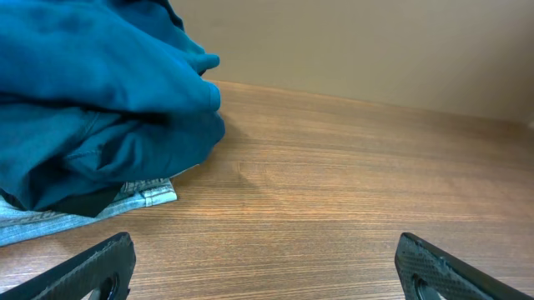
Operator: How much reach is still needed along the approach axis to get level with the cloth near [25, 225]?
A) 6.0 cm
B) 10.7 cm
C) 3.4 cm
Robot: B
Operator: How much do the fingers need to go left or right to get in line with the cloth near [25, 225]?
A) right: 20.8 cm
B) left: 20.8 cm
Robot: B
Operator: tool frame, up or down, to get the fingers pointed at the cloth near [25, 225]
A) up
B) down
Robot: B
